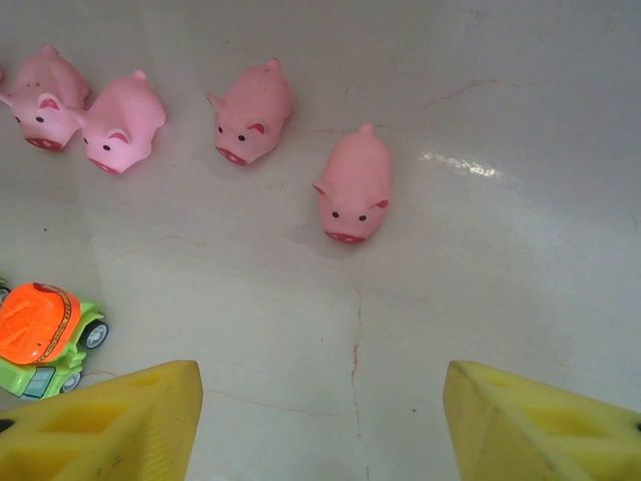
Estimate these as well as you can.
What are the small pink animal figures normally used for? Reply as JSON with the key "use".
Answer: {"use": "playing with as toys"}
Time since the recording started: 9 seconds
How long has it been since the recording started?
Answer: 9 seconds
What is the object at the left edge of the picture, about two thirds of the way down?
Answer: A toy truck
ok so point column 247, row 54 and point column 626, row 339, which one is further away from the camera in this shot
Answer: Point column 247, row 54 is the farther one.
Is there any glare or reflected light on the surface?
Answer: Yes, there is a small bright reflection on the pale surface toward the upper right.
Which has the larger distance to the camera, point column 194, row 235 or point column 271, row 18?
Answer: My answer is point column 271, row 18.
So how far away from us is the pig near column 353, row 185 in this picture?
Answer: About 0.160 metres.
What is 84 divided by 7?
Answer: 84 divided by 7 is 12.
